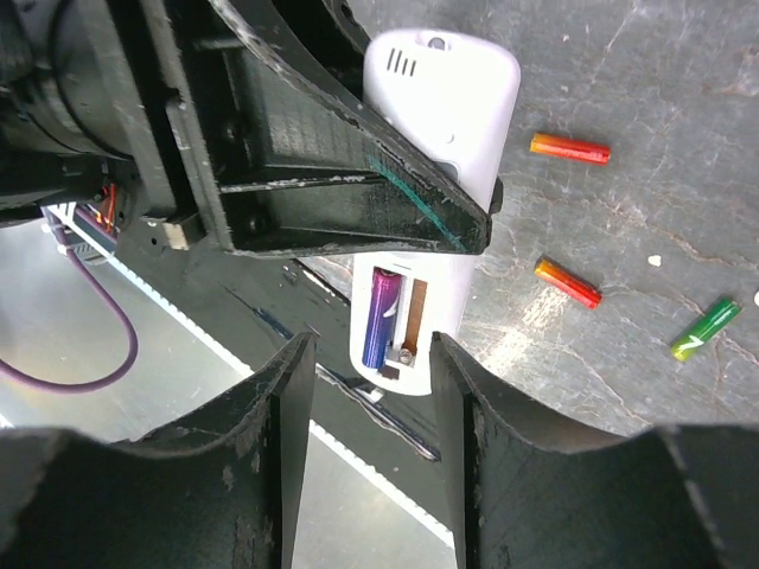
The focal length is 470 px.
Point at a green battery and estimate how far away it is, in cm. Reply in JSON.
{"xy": [726, 308], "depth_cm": 25.6}
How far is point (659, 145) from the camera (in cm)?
25.1
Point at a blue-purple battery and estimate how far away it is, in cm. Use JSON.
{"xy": [386, 283], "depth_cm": 16.8}
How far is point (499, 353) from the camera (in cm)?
32.4
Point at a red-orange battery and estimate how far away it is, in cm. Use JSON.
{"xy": [549, 145], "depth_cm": 26.3}
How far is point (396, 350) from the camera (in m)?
0.190
